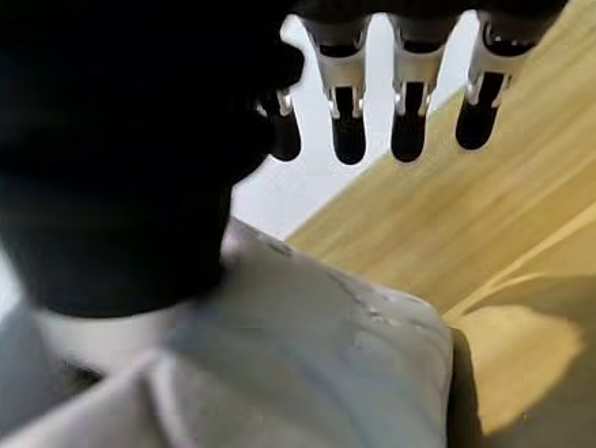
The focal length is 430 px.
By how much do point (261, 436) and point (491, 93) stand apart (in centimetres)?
12.3

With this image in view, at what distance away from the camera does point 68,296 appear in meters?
0.070

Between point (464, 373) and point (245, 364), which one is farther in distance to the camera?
point (464, 373)

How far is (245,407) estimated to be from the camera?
2.61 inches

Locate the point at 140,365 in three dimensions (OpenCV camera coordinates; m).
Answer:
(-0.023, 0.021, 0.064)

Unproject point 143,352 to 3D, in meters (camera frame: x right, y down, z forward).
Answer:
(-0.024, 0.020, 0.068)

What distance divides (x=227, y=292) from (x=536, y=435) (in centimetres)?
6.4

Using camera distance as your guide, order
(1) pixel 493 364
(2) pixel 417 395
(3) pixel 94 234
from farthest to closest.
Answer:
1. (1) pixel 493 364
2. (2) pixel 417 395
3. (3) pixel 94 234

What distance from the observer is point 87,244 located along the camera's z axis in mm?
63

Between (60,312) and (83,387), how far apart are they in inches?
0.50

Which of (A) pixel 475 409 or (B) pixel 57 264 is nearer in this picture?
(B) pixel 57 264

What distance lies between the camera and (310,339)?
8.1 centimetres

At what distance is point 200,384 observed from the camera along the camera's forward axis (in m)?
0.065

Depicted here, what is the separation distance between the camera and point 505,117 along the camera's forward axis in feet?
0.814

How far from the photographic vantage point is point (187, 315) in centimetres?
7.4

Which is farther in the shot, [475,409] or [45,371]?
[475,409]

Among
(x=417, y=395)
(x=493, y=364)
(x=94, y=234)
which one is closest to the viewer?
(x=94, y=234)

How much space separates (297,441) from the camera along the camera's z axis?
0.205 ft

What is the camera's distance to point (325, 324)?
88mm

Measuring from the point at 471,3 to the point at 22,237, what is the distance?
7.5 centimetres

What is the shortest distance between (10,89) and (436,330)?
0.110 m

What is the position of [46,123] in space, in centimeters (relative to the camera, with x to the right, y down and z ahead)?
(-2.9, -1.2, 5.2)
